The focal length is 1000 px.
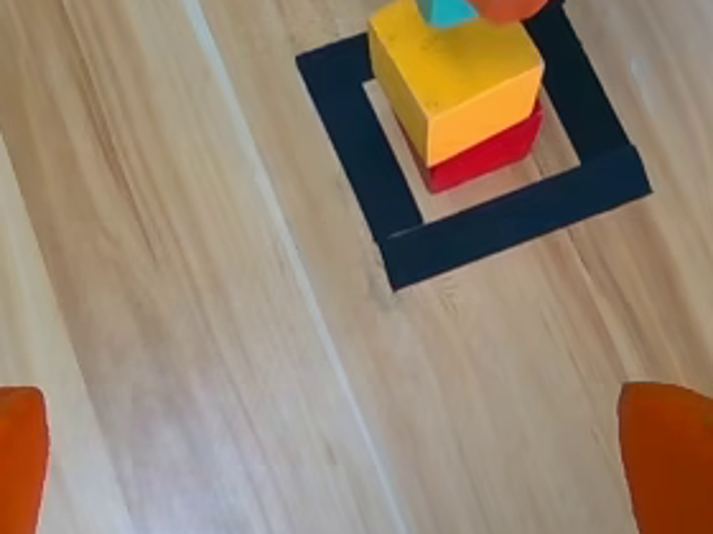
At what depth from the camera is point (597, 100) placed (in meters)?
0.389

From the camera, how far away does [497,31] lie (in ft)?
1.018

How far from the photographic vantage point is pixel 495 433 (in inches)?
14.02

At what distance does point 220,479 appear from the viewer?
35.5 cm

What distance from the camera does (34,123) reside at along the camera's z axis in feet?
1.294

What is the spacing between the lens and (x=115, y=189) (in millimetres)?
386

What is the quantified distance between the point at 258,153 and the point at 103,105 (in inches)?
2.59

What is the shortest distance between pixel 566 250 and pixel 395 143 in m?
0.075

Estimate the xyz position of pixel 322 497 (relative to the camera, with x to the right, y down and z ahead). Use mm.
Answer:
(-12, 83, 352)

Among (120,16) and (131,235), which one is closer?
(131,235)

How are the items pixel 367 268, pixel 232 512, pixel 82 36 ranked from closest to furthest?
1. pixel 232 512
2. pixel 367 268
3. pixel 82 36

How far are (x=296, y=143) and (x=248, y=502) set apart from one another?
137 millimetres

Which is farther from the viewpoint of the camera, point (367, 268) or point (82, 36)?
point (82, 36)

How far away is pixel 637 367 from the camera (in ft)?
1.184

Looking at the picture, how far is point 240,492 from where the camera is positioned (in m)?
0.353

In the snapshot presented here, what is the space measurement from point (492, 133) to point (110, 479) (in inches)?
7.15

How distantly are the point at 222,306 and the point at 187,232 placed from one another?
1.27 inches

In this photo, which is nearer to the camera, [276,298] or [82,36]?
[276,298]

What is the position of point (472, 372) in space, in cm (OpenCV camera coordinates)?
(4.2, 3.9, 36.2)

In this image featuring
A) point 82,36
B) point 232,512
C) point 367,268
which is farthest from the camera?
point 82,36

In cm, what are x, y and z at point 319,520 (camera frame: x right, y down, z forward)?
(-1.3, 9.0, 35.0)

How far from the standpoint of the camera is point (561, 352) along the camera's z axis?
0.363 m

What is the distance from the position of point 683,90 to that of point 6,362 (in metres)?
0.275
